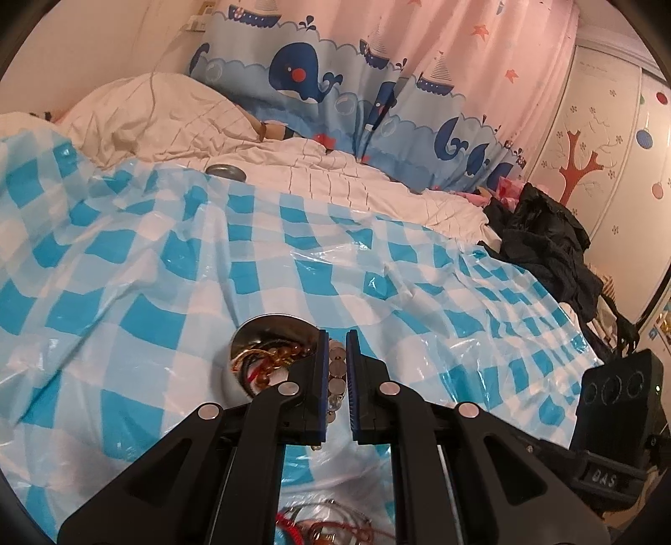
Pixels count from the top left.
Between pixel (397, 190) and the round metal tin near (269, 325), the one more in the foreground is the round metal tin near (269, 325).
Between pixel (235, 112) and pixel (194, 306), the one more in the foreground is pixel (194, 306).
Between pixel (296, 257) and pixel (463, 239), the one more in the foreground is pixel (296, 257).
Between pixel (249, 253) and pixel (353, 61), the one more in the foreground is pixel (249, 253).
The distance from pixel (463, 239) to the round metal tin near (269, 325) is 76 centimeters.
